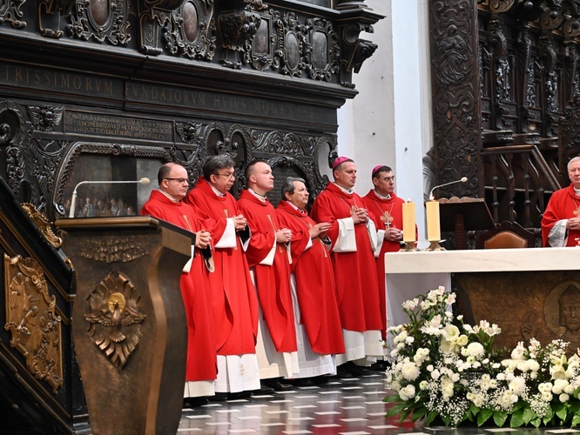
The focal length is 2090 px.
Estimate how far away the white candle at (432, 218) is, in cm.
1544.9
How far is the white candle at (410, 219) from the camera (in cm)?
1574.9
